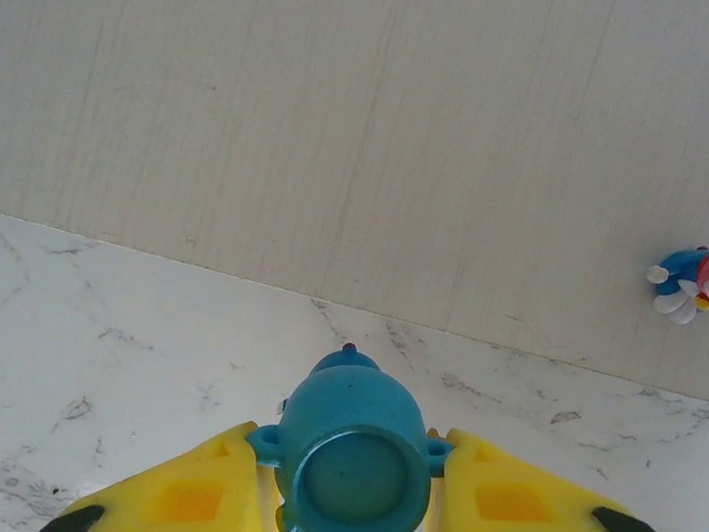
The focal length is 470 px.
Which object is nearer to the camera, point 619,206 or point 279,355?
point 619,206

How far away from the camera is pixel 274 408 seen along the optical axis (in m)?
0.21

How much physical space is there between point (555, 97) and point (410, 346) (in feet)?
0.39

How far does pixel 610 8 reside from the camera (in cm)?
14.7

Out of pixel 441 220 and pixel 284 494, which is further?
pixel 441 220

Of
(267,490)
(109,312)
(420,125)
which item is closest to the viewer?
(267,490)

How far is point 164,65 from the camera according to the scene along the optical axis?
0.14 m

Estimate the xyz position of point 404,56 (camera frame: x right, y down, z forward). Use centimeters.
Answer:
(1.5, -6.2, 13.9)

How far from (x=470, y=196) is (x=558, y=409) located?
131 mm

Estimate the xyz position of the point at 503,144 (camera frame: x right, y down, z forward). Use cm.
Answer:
(4.6, -3.8, 14.6)

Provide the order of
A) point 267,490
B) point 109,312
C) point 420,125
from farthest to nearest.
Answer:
point 109,312 > point 420,125 > point 267,490

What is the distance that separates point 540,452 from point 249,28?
215mm

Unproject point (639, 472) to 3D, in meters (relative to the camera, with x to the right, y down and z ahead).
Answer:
(0.139, 0.100, 0.224)

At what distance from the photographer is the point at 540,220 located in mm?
148

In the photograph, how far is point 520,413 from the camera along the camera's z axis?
0.22 meters

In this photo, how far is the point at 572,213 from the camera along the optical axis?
0.489 ft

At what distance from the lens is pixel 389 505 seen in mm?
80

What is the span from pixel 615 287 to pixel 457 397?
0.307 feet

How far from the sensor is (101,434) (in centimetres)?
20.5

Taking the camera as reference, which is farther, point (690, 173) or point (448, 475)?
point (690, 173)

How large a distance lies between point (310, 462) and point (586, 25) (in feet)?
0.50

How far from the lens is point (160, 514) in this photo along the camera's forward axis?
64mm
